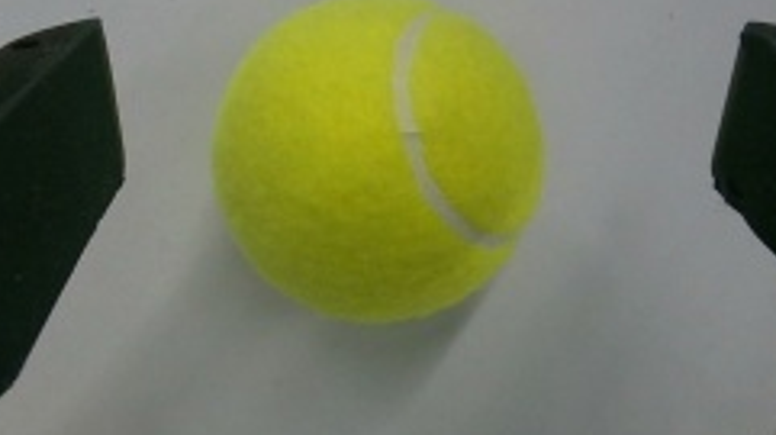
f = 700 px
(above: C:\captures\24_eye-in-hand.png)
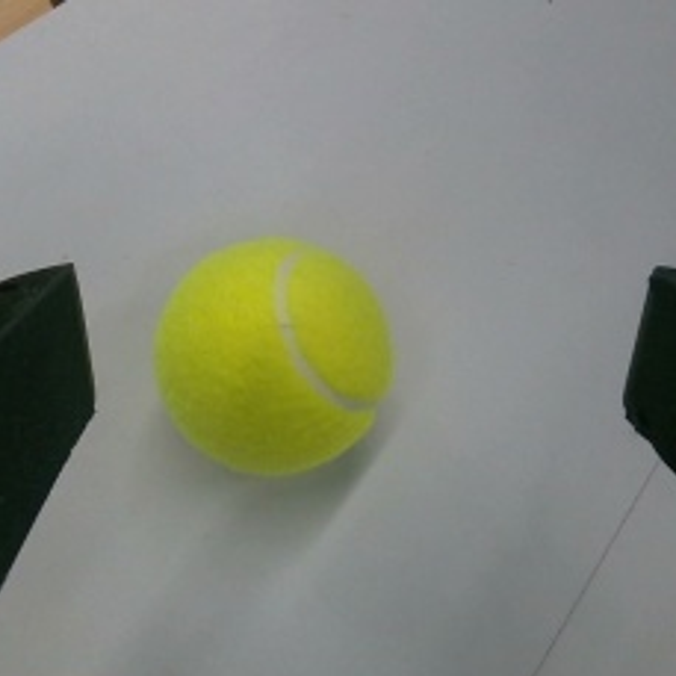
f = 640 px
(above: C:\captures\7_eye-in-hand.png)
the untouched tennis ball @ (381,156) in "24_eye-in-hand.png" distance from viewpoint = 112 millimetres.
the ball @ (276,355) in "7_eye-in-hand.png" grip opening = 61 millimetres.
